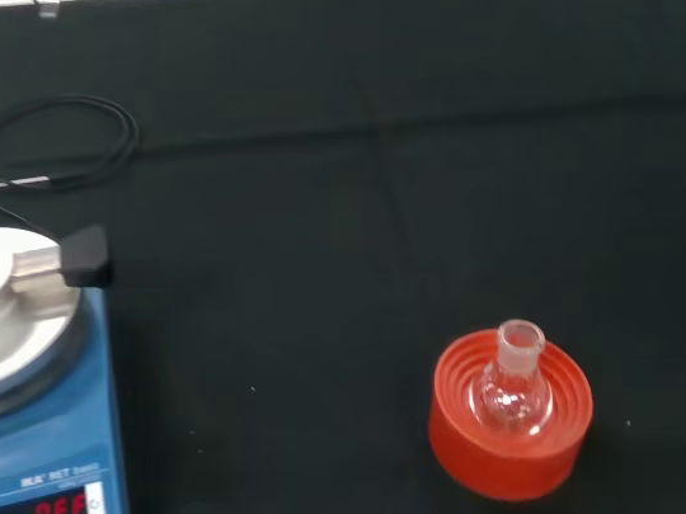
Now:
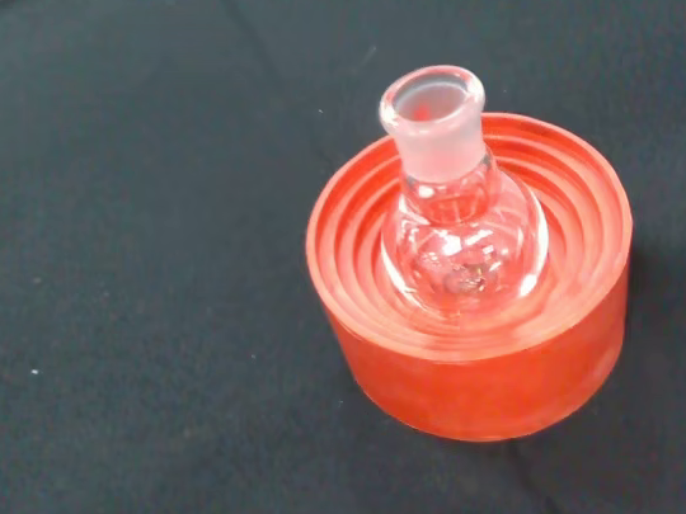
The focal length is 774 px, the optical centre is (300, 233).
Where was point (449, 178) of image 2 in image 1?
[516, 371]
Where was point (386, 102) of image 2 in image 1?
[499, 330]
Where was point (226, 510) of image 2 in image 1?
[355, 493]
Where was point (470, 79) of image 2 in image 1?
[539, 332]
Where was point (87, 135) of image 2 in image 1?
[290, 254]
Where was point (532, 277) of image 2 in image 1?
[538, 426]
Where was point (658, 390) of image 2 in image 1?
[581, 499]
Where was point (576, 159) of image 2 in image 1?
[573, 376]
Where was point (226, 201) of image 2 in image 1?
[372, 325]
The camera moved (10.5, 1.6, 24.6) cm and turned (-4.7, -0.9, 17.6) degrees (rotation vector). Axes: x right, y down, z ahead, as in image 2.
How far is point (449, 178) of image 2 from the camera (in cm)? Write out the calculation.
Match in image 1: (516, 371)
Lens distortion: small
Without the rotation = (516, 371) rotated by (4.7, 0.9, -17.6) degrees = (549, 235)
Disparity in x = 549 − 449 = 100 px
Pixels from centre = 549 − 300 = 249 px
Depth = (focal length × move right − pixels from centre × move ahead) / disparity = (774 × 10.5 − 249 × 24.6) / 100 = (8127 − 6125.4) / 100 = 2001.6 / 100 = 20.0 cm
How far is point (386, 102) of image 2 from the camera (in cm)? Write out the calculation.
Match in image 1: (499, 330)
Lens distortion: small
Without the rotation = (499, 330) rotated by (4.7, 0.9, -17.6) degrees = (521, 201)
Disparity in x = 521 − 386 = 135 px
Pixels from centre = 521 − 300 = 221 px
Depth = (focal length × move right − pixels from centre × move ahead) / disparity = (774 × 10.5 − 221 × 24.6) / 135 = (8127 − 5436.6) / 135 = 2690.4 / 135 = 19.9 cm
